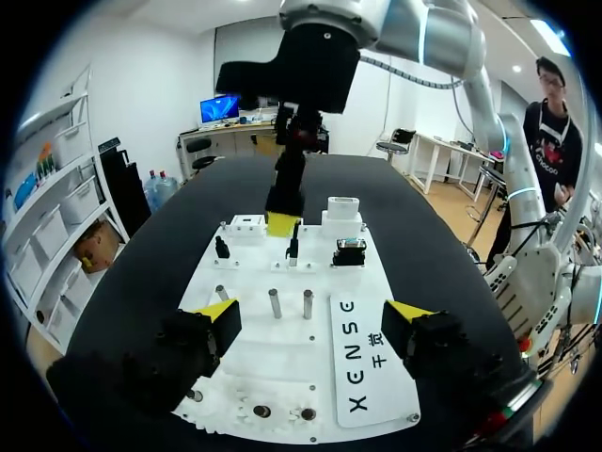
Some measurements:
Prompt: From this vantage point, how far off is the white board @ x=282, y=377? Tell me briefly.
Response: The scene depth at the white board @ x=282, y=377 is 13.5 cm.

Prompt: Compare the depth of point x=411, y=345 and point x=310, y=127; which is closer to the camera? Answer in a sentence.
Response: Of point x=411, y=345 and point x=310, y=127, the camera is closer to point x=411, y=345.

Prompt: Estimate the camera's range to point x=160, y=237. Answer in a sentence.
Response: From where the picture was taken, point x=160, y=237 is about 29.9 cm away.

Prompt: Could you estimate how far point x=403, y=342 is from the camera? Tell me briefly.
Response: Point x=403, y=342 is at a depth of 7.4 cm.

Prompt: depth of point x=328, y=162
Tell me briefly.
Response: The depth of point x=328, y=162 is 66.3 cm.

